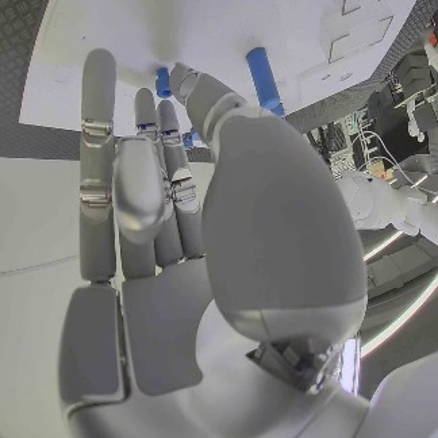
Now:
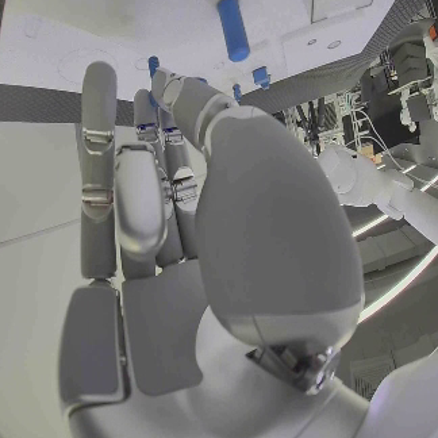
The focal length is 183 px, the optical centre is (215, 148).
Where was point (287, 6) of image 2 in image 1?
[306, 49]
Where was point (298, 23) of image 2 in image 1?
[314, 62]
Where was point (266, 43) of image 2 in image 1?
[284, 82]
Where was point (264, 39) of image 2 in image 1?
[282, 79]
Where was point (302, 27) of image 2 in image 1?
[317, 65]
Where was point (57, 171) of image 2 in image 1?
[69, 203]
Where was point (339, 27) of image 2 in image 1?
[351, 61]
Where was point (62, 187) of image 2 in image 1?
[75, 220]
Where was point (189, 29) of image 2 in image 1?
[218, 76]
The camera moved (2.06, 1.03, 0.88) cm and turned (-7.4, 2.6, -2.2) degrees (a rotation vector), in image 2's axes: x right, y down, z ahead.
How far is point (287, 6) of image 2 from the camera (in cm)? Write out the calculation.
In image 1: (306, 49)
Lens distortion: too large to triangulate
Depth ≈ 14.5 cm
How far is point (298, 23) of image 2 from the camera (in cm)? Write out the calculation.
In image 1: (314, 62)
Lens distortion: too large to triangulate
Depth ≈ 17.1 cm
